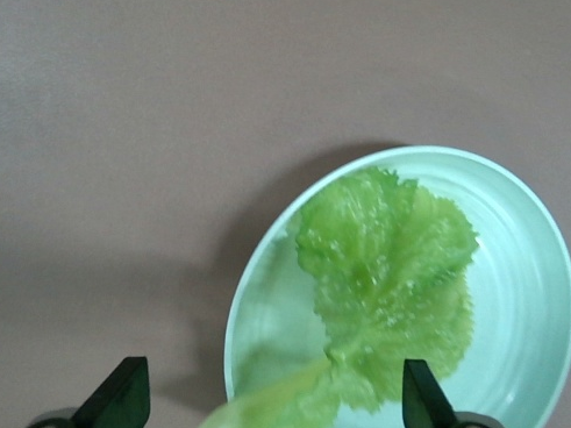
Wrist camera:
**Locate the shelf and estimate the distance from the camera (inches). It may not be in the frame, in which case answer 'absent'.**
absent

